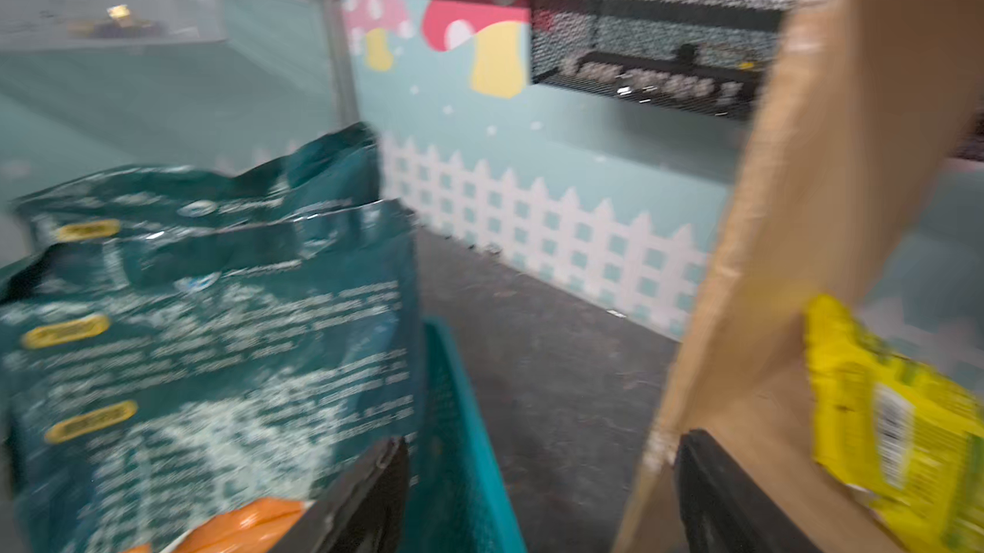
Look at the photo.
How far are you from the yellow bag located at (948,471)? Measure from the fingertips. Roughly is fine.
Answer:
About 18 cm.
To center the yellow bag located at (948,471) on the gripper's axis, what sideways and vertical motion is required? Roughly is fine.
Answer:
16 cm to the right, 6 cm down.
